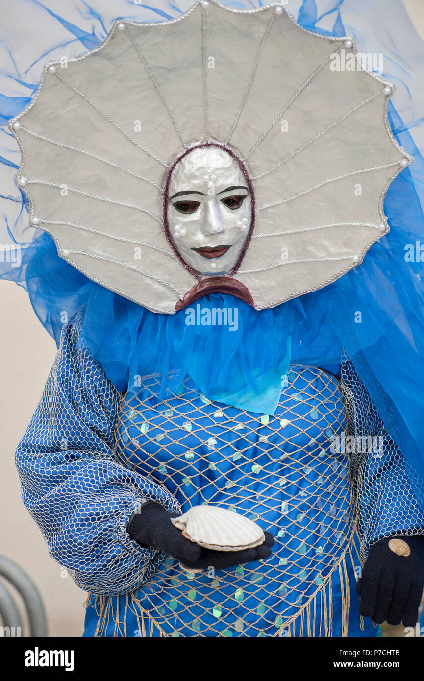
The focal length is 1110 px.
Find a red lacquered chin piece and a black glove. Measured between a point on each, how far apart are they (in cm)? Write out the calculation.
Red lacquered chin piece: pixel (216, 289), depth ≈ 171.3 cm
Black glove: pixel (181, 547), depth ≈ 156.8 cm
Gap across the image ≈ 37.4 cm
Depth gap = 171.3 − 156.8 = 14.5 cm
Distance = √(gap across the image² + depth gap²) = √(37.4² + 14.5²) = 40.1 cm
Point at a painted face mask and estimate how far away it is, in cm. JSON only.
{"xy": [209, 209], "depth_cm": 165.6}
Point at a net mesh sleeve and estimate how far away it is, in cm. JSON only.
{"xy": [85, 476], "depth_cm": 165.4}
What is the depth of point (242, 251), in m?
1.715
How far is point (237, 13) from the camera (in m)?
1.578
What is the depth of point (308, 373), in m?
1.751
